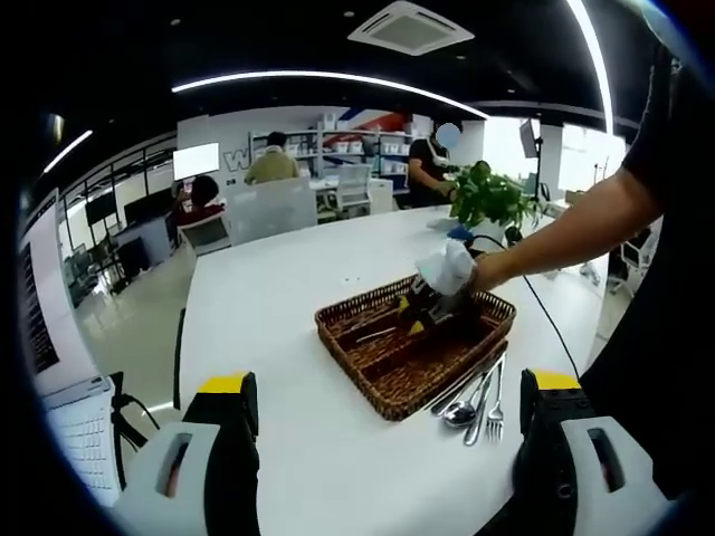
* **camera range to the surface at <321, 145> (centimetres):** 496
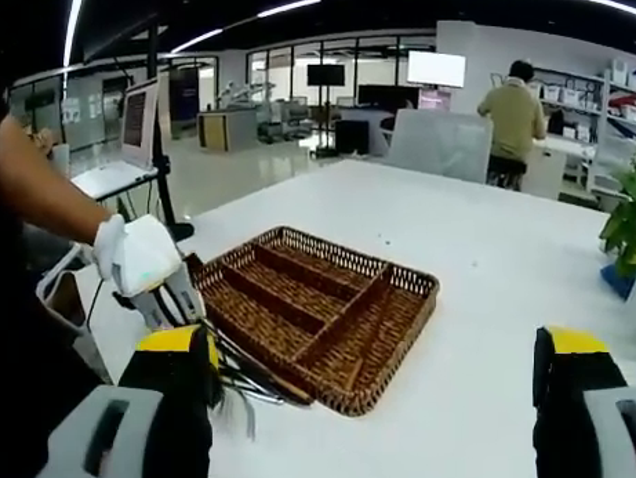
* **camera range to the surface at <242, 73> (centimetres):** 603
